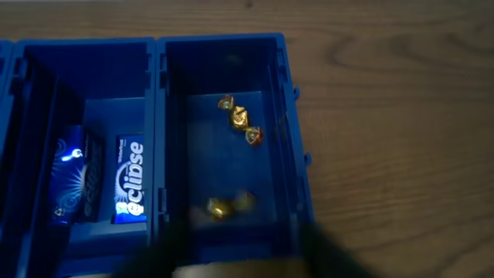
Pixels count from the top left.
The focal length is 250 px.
**Question:** What side-to-side motion aligns the claw with the blue three-compartment tray at pixel x=136, y=85?
**Answer:** 10.6 centimetres to the left

**Question:** The gripper needs to line up with the blue mint pack at pixel x=129, y=190; what side-to-side move does that take?
**Answer:** 9.5 centimetres to the left

**Question:** Tell me whether the jaws would still fall short of the blue three-compartment tray at pixel x=136, y=85 once pushed 8 centimetres along their axis.
**Answer:** Yes

**Question:** How big a vertical shift, in the gripper frame, aims the gripper at the blue three-compartment tray at pixel x=136, y=85?
**Answer:** 0.8 centimetres up

**Question:** Estimate the camera's range to the blue mint pack at pixel x=129, y=190.
**Answer:** 20.2 centimetres

